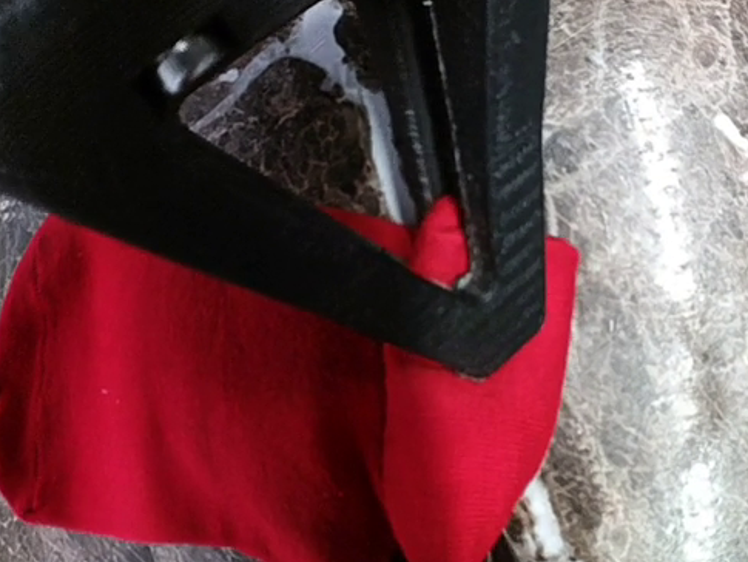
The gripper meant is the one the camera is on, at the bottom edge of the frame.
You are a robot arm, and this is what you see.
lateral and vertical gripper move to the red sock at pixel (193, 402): left 57 mm; up 14 mm
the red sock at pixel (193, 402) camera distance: 105 mm
